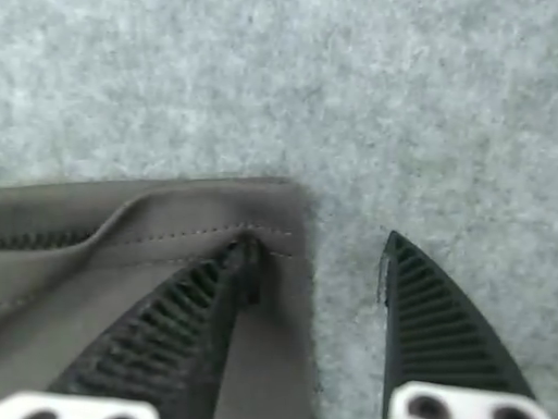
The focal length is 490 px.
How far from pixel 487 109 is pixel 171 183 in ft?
0.259

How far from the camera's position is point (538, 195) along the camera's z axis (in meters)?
0.123

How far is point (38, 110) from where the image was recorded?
0.116 metres

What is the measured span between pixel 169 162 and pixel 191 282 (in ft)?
0.097

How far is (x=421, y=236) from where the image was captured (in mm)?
124

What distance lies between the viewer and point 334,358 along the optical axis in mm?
127

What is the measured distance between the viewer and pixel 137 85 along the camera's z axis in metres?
0.116

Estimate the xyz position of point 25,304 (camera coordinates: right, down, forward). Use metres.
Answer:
(-0.061, 0.023, 0.122)

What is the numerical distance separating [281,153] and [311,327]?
44 millimetres

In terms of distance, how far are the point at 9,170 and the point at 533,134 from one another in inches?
4.98

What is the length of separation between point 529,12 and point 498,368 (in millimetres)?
84

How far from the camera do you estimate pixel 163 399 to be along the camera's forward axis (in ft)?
0.267

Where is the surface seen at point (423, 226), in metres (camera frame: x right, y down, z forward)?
(0.036, 0.004, 0.123)

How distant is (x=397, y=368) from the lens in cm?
8.7

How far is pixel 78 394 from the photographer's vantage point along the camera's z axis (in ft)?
0.267

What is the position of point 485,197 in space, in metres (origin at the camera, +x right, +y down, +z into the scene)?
(0.051, -0.003, 0.123)

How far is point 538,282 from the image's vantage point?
126 millimetres

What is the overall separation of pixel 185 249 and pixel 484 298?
0.076 m
